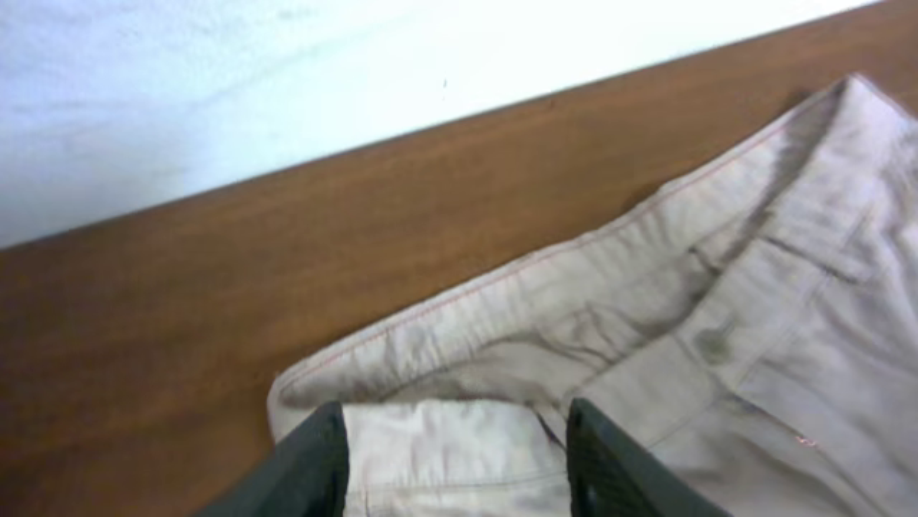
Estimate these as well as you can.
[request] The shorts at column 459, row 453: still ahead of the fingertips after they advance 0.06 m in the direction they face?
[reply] Yes
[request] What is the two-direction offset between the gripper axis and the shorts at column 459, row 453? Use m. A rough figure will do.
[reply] Right by 0.00 m; down by 0.12 m
